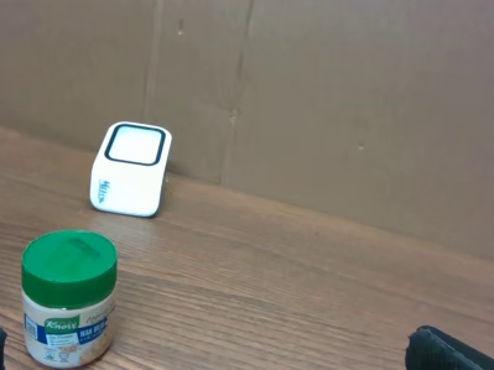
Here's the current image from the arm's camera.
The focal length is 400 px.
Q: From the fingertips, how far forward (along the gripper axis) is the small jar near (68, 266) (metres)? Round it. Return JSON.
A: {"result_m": 0.15}
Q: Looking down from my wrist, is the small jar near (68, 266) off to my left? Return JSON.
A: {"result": true}
